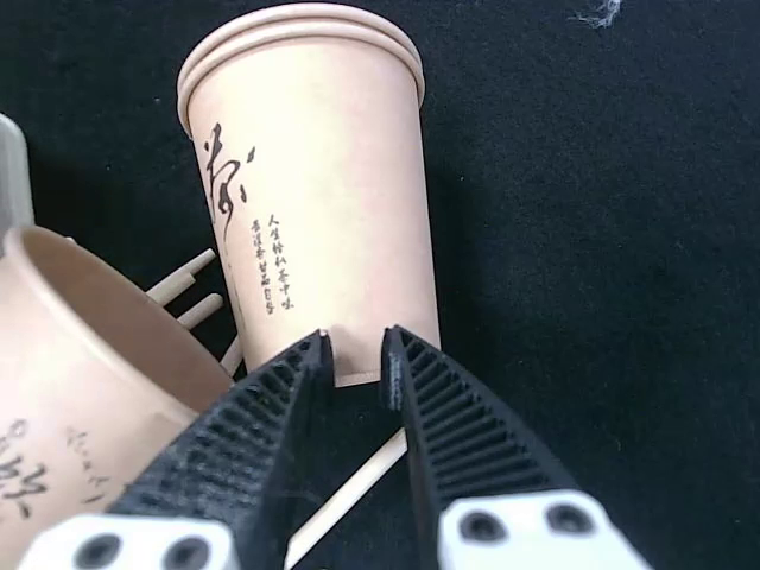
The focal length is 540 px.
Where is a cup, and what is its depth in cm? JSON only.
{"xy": [315, 177], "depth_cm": 12.4}
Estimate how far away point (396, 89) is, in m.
0.136
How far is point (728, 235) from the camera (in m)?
0.196
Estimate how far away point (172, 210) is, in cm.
19.2
